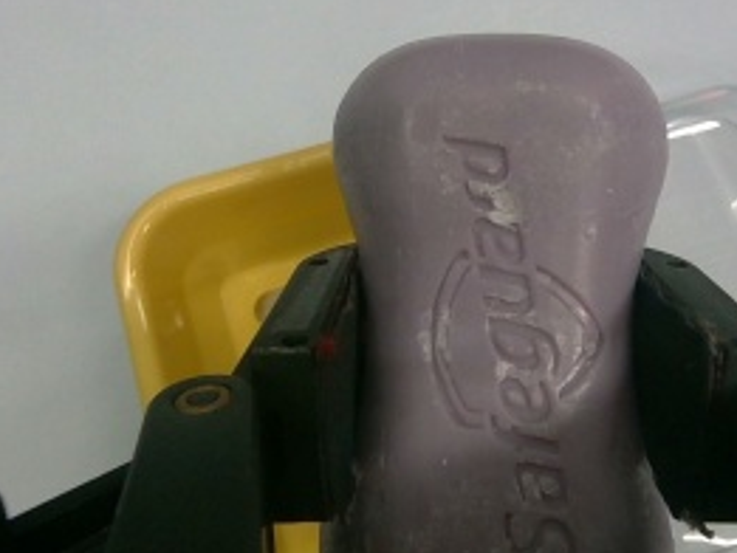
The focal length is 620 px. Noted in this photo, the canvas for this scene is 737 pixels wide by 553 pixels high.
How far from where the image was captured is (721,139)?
0.608ft

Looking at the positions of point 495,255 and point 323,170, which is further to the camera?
point 323,170

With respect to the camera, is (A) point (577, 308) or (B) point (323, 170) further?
(B) point (323, 170)

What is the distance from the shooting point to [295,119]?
0.194 metres

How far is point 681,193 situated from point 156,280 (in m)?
0.153

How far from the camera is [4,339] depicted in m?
0.181

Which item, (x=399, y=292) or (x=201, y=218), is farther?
(x=201, y=218)

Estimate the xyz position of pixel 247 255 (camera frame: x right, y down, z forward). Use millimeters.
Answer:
(-32, -6, 168)

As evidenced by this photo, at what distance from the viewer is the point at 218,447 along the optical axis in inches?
2.47

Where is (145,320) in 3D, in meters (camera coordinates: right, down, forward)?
(-0.049, 0.010, 0.141)

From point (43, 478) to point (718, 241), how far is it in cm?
20.3

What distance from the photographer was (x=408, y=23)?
7.91 inches

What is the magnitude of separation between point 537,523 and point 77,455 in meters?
0.142

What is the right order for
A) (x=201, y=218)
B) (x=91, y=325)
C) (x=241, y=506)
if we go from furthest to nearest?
(x=91, y=325), (x=201, y=218), (x=241, y=506)

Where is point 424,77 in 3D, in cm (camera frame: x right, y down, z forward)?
(0.7, -2.5, 7.6)

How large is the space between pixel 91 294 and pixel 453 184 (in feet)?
0.469

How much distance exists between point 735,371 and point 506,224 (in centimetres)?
3.0

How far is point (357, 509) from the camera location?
79 millimetres

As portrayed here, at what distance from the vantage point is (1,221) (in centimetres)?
19.0

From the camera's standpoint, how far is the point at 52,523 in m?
0.066

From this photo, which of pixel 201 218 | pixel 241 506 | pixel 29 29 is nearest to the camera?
pixel 241 506

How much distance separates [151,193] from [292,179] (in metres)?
0.058

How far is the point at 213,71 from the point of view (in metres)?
0.200
